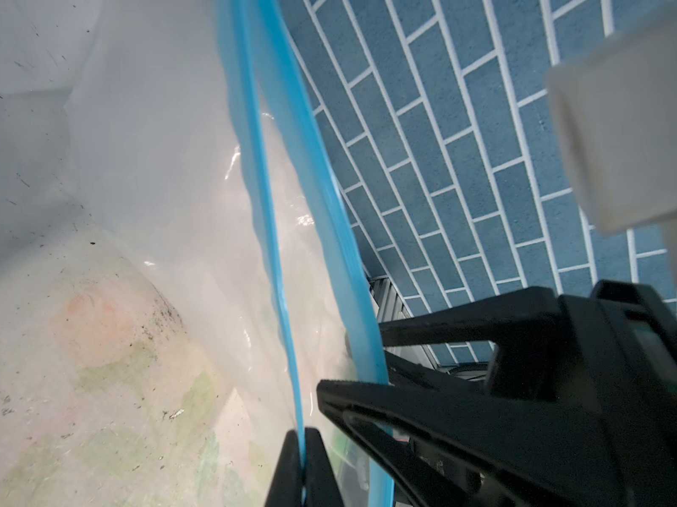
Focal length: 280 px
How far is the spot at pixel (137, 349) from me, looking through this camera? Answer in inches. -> ~7.3 in
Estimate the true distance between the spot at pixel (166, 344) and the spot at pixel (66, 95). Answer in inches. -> ~7.3 in
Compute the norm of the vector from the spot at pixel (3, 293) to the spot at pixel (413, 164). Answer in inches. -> ~18.0 in
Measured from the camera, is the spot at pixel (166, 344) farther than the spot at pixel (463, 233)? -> no
